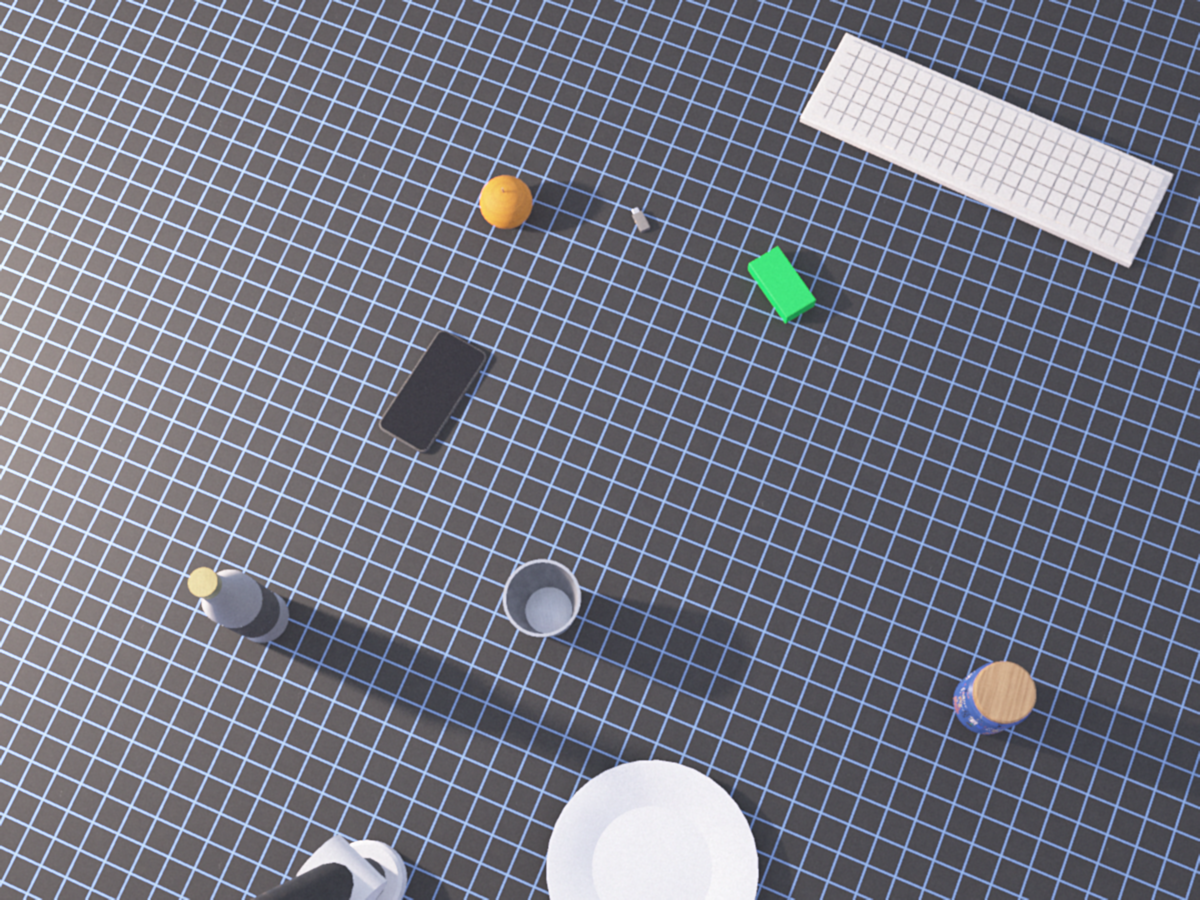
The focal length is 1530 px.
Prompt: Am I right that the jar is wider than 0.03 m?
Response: yes

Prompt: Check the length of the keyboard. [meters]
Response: about 0.43 m

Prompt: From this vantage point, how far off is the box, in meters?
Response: about 1.83 m

